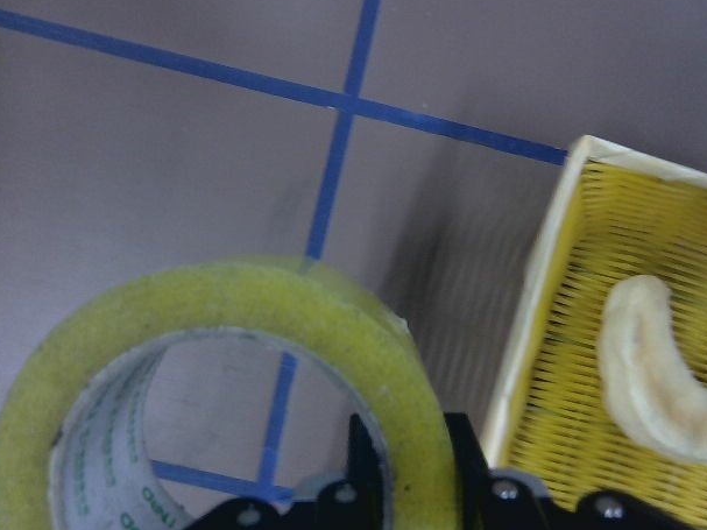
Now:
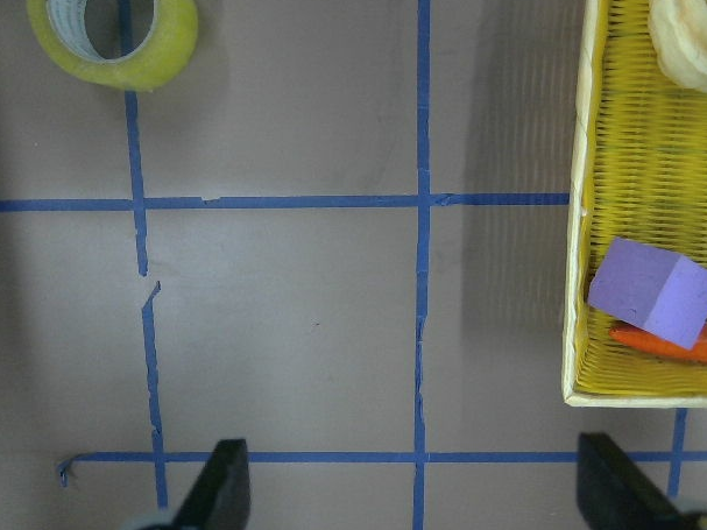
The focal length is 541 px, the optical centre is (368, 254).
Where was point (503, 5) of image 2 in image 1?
[419, 264]
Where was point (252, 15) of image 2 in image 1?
[83, 194]
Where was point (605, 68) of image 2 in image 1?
[535, 377]
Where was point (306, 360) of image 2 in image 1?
out of view
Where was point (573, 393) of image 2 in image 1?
out of view
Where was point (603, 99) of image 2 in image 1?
[527, 417]
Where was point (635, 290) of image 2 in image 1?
out of view
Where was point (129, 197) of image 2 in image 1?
out of view
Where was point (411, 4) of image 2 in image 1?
[300, 233]
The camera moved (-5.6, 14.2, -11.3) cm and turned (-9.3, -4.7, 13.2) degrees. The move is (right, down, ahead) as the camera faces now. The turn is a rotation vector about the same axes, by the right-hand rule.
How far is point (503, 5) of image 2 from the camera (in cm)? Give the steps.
Match in image 1: (419, 264)
Lens distortion: small
With the camera's turn undone = (419, 264) rotated by (9.3, 4.7, -13.2) degrees = (456, 159)
Parallax in y = 159 − 5 = 154 px
Pixels from centre = 159 − 254 = -95 px
Depth = (focal length × move down − pixels from centre × move ahead) / parallax = (541 × 14.2 − (-95) × (-11.3)) / 154 = (7682.2 − 1073.5) / 154 = 6608.7 / 154 = 42.9 cm
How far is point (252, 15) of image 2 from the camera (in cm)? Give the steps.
Match in image 1: (83, 194)
Lens distortion: small
With the camera's turn undone = (83, 194) rotated by (9.3, 4.7, -13.2) degrees = (116, 169)
Parallax in y = 169 − 15 = 154 px
Pixels from centre = 169 − 254 = -85 px
Depth = (focal length × move down − pixels from centre × move ahead) / parallax = (541 × 14.2 − (-85) × (-11.3)) / 154 = (7682.2 − 960.5) / 154 = 6721.7 / 154 = 43.6 cm
